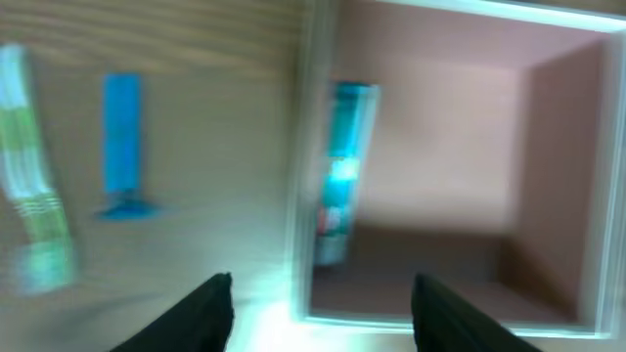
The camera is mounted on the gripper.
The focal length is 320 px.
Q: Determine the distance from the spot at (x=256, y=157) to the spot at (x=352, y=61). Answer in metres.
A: About 0.114 m
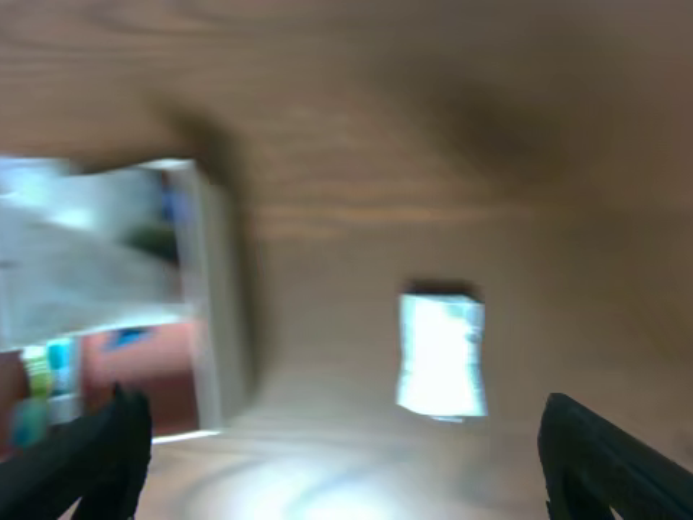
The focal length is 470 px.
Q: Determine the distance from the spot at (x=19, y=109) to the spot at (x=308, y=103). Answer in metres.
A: About 0.289 m
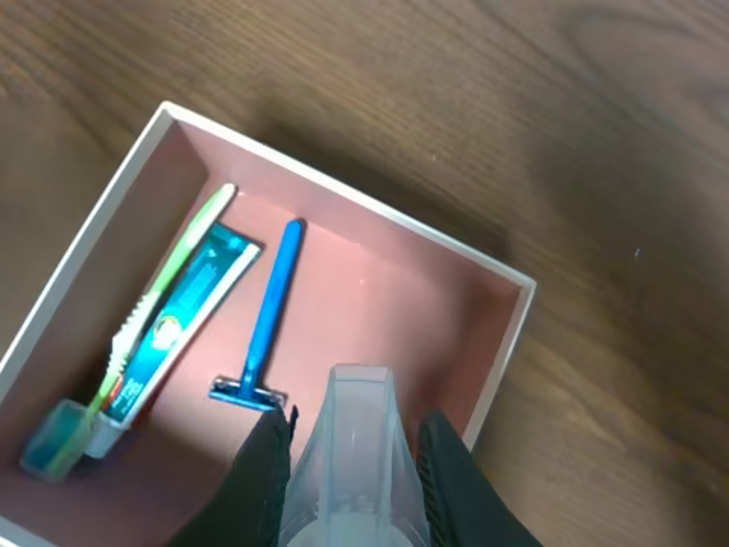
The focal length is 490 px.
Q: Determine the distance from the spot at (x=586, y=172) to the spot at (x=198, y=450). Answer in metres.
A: About 0.302 m
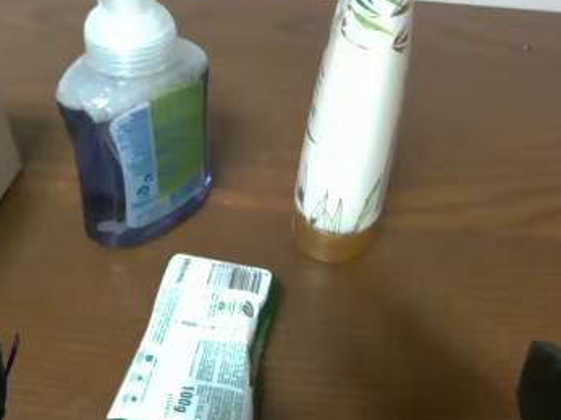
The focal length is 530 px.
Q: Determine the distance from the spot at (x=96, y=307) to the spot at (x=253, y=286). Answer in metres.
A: About 0.085 m
